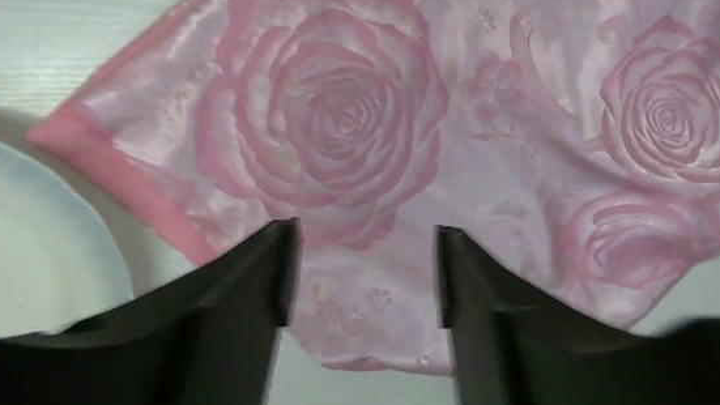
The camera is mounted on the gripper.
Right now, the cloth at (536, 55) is 24 centimeters from the gripper tips.
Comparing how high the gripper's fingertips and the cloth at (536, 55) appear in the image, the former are lower.
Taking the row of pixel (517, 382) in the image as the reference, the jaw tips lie above it.
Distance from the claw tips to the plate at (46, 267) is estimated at 25 centimeters.
